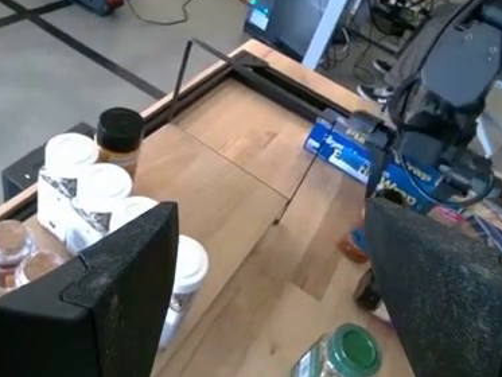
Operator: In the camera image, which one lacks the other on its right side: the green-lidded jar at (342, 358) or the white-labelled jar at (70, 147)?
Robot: The green-lidded jar
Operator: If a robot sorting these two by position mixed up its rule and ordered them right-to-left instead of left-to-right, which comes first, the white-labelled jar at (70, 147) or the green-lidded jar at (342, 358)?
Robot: The green-lidded jar
